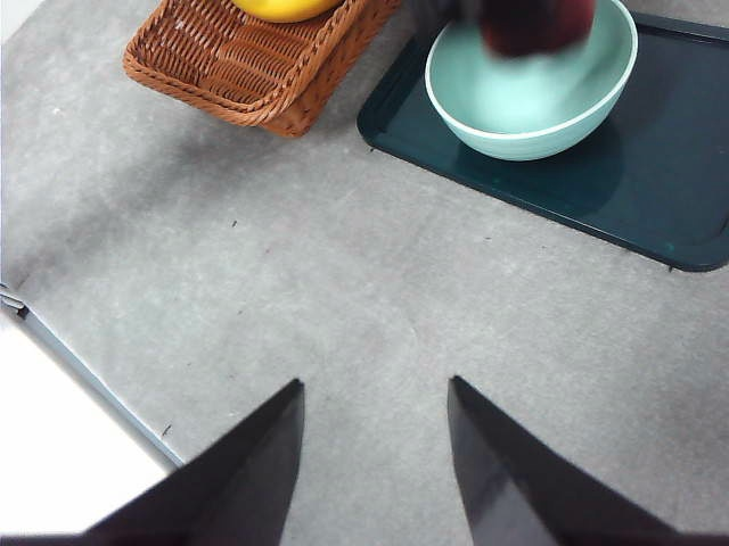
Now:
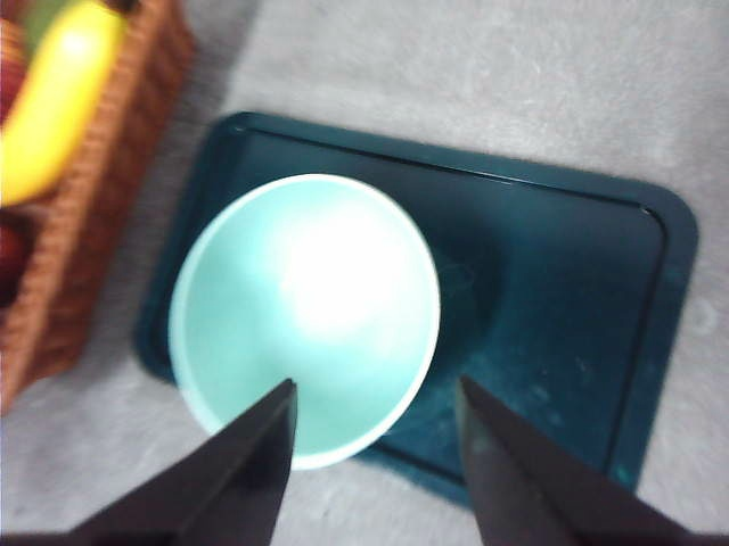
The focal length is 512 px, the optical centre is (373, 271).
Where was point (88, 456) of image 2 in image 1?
[300, 192]
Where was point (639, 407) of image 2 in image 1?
out of view
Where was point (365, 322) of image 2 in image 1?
[550, 115]
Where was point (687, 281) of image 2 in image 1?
out of view
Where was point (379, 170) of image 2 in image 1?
hidden
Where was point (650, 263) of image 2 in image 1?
out of view
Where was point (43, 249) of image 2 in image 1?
[337, 15]
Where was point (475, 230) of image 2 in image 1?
[653, 64]
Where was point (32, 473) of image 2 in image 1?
[250, 200]
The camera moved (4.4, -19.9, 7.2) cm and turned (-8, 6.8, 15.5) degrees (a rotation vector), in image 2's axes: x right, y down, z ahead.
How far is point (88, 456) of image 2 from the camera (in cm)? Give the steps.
Match in image 1: (300, 192)
Lens distortion: small
Corrected for the turn = (300, 192) rotated by (8, -6.8, -15.5) degrees = (204, 147)
Disparity in y = 147 - 456 = -309 px
Pixels from centre = 147 - 271 = -124 px
Depth = (focal length × move down - pixels from centre × move ahead) / disparity = (512 × (-19.9) - (-124) × 7.2) / (-309) = (-10188.8 - (-892.8)) / (-309) = -9296 / (-309) = 30.1 cm
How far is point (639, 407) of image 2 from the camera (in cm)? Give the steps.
Match in image 1: out of view, so can't triangulate
Estimated depth ≈ 21.7 cm
